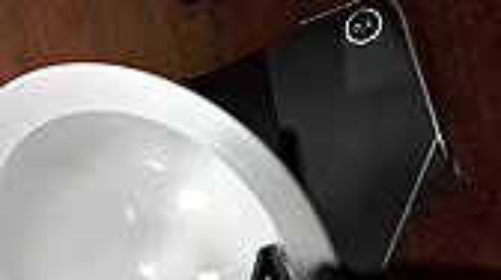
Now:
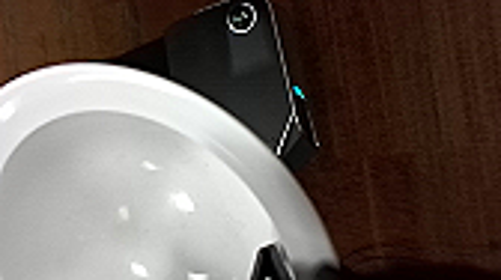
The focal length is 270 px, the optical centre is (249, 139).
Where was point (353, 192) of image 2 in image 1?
[483, 224]
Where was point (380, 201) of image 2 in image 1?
out of view
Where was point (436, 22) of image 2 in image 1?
out of view
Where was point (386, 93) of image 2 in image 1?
out of view
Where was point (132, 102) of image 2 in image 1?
moved
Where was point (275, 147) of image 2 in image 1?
[413, 181]
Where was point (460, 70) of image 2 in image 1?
out of view
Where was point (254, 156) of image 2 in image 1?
moved
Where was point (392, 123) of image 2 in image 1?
out of view
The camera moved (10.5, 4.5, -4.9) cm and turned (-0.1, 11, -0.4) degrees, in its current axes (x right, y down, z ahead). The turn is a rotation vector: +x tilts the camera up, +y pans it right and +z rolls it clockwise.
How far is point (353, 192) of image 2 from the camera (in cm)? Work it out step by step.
In image 1: (483, 224)
Lens distortion: small
With the camera's turn undone = (483, 224) rotated by (0.1, -11, 0.4) degrees = (404, 214)
Shift in x = 404 - 353 = 51 px
Pixels from centre = 404 - 249 = 155 px
Depth = (focal length × move right - pixels from centre × move ahead) / shift = (270 × 10.5 - 155 × (-4.9)) / 51 = (2835 - (-759.5)) / 51 = 3594.5 / 51 = 70.5 cm
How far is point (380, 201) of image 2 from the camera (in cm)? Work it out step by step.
In image 1: out of view, so can't triangulate
Depth by eye ≈ 67.5 cm
